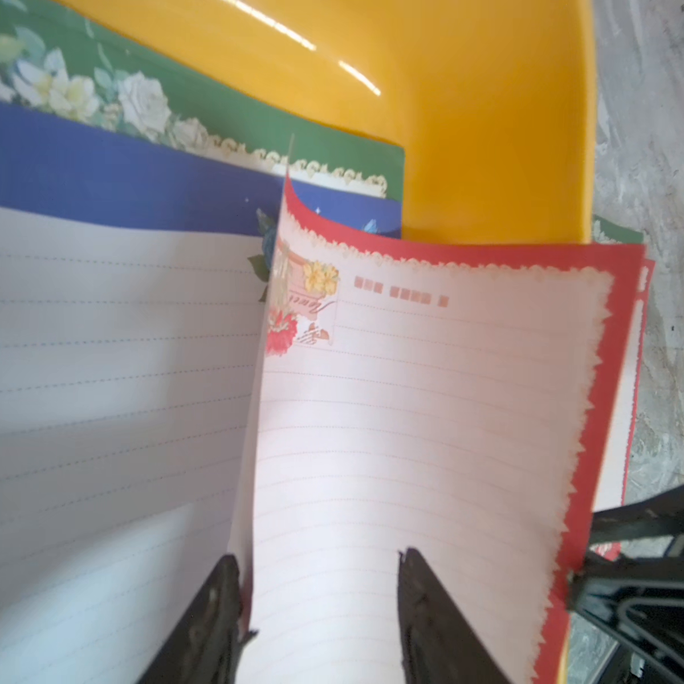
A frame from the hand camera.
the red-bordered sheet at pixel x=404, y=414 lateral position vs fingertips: 3.1 centimetres right
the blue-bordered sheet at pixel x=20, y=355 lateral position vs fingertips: 6.8 centimetres left
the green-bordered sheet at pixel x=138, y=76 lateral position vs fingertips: 4.7 centimetres left
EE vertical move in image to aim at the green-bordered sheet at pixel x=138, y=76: up
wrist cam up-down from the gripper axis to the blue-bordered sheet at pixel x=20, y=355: 4.8 centimetres up
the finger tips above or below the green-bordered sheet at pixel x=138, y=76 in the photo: below
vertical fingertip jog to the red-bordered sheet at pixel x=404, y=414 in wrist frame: 0.2 centimetres up
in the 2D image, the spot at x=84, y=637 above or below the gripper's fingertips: below
